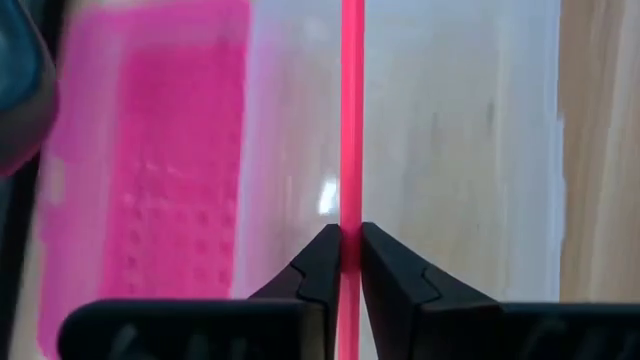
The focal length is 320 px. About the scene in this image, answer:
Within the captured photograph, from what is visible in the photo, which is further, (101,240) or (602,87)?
(101,240)

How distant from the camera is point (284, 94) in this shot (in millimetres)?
188

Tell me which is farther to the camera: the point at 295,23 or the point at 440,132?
the point at 295,23

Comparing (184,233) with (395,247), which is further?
(184,233)

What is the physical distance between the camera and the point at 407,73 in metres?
0.171

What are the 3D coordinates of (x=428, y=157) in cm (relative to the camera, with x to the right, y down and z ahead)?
(5.4, -1.3, 16.6)

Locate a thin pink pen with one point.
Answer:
[351, 119]

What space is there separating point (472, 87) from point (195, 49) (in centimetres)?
16.8

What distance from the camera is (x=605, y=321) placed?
0.035 meters

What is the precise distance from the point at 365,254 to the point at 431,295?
1.22 inches

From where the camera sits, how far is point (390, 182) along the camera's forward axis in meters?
0.170

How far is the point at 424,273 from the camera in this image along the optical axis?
0.070 meters

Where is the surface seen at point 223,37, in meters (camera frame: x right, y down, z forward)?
(-0.062, -0.092, 0.202)

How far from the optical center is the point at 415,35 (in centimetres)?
17.0

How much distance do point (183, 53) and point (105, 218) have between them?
0.120 m

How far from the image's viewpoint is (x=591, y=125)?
149 millimetres

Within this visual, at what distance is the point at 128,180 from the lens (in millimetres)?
215

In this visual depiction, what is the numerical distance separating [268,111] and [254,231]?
0.232 feet
